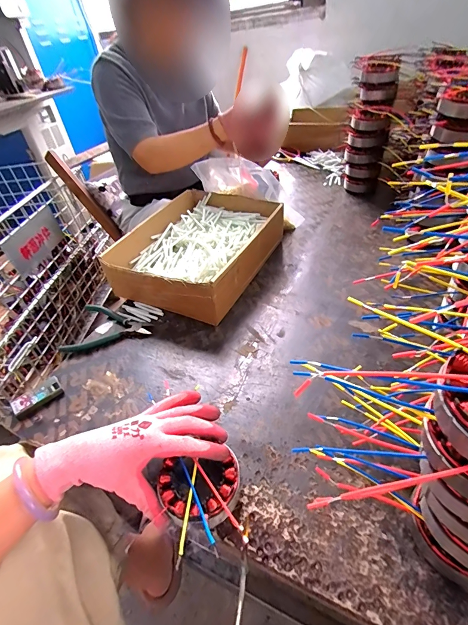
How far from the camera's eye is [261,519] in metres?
0.352

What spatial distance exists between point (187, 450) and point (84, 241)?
116.6 cm

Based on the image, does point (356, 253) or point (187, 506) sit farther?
point (356, 253)

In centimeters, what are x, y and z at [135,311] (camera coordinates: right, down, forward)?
(-17.8, -0.3, 61.1)

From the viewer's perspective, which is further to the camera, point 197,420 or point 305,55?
point 305,55

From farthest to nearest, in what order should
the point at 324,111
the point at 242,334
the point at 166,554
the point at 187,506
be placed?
the point at 324,111 → the point at 166,554 → the point at 242,334 → the point at 187,506

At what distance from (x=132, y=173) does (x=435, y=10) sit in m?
1.737

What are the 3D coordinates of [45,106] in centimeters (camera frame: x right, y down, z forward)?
(-88.6, -96.4, 157.6)

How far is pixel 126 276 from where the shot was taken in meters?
0.588

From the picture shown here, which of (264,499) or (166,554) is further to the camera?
(166,554)

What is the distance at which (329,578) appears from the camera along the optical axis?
310mm

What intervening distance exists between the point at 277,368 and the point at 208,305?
0.149 m

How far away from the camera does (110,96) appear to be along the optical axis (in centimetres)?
80.9

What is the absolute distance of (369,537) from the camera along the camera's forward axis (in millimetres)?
331

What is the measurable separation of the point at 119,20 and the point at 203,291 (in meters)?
0.772

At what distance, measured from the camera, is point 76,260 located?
3.990 ft

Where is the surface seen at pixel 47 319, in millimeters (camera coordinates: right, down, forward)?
(-619, 23, 1116)

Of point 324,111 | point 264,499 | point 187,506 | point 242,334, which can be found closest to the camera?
point 187,506

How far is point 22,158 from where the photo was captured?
174.1cm

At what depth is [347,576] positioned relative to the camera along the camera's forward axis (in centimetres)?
31.0

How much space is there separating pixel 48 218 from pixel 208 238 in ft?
2.194

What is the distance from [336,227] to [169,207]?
0.382 m

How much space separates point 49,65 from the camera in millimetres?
1633
